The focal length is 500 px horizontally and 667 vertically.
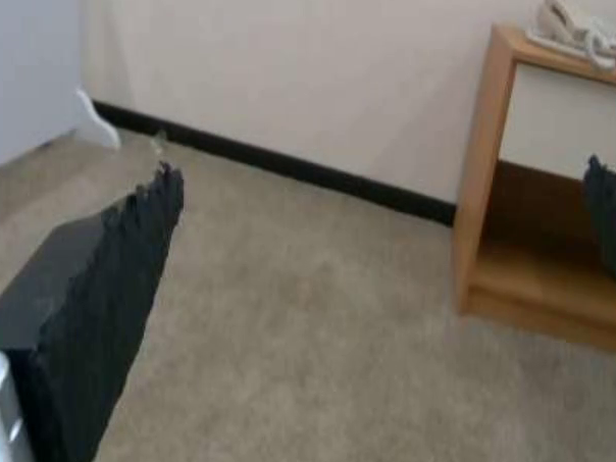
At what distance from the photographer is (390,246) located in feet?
3.996

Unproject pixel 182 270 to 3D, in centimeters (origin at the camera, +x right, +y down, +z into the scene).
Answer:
(-25.0, 5.8, 103.0)

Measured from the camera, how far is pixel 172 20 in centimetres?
137.7

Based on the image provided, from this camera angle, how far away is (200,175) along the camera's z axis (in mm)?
1345

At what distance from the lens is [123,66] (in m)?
1.466

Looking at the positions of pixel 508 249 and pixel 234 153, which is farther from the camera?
pixel 234 153

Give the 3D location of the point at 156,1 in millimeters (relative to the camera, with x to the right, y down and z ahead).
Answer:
(-414, -478, 1372)

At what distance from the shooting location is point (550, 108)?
0.866 m

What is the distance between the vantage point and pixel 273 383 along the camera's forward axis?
844 mm

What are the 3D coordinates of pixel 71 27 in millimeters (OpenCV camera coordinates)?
(-624, -410, 1339)

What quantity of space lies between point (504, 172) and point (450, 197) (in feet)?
0.519

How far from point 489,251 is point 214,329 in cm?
63.4

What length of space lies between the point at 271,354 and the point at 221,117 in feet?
2.291

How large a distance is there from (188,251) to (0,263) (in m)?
0.340

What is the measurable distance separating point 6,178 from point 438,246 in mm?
1050

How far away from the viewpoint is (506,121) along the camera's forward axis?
2.937 feet

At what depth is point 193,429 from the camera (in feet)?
2.476

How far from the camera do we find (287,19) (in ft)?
4.218

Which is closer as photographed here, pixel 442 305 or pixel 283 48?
pixel 442 305

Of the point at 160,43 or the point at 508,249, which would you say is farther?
the point at 160,43

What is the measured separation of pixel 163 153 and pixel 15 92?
36.4 cm
